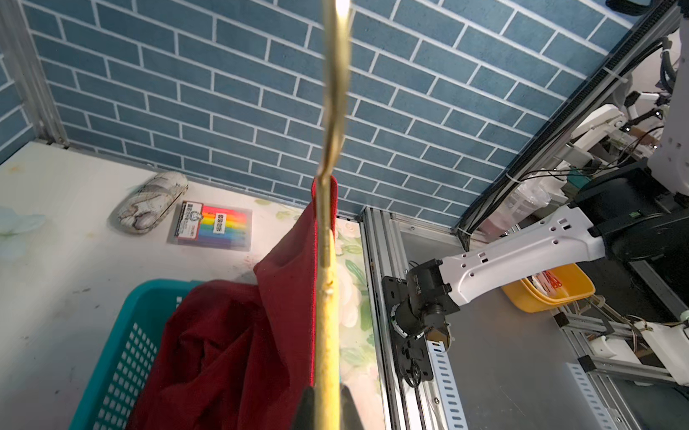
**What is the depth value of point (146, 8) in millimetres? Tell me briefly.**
447 millimetres.

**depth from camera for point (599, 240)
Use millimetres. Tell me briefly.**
Roughly 348 millimetres.

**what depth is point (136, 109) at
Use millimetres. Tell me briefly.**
Somewhere near 540 millimetres.

